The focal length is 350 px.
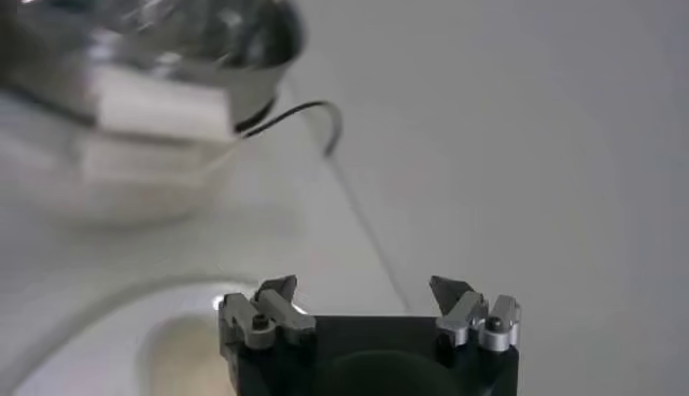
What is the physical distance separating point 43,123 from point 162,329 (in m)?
0.23

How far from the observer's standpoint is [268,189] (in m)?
0.43

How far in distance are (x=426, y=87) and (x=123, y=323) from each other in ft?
1.47

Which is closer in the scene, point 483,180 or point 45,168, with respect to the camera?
point 45,168

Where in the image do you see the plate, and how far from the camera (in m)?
[74, 340], 0.269 m

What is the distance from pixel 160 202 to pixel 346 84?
30.5cm

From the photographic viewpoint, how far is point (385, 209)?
0.52m

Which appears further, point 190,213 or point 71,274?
point 190,213

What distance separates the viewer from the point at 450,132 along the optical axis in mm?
492

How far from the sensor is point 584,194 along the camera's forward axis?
35.6 centimetres

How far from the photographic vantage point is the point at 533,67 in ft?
1.35

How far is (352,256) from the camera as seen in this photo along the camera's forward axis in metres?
0.45

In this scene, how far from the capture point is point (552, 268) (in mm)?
377

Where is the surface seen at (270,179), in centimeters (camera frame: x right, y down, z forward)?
(-9.7, -2.5, 43.8)

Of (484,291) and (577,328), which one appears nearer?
(577,328)

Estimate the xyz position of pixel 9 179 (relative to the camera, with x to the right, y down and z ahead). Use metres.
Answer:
(-0.291, -0.017, 0.300)

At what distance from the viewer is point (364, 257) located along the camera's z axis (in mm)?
459

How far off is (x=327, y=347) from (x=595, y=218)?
0.33 meters
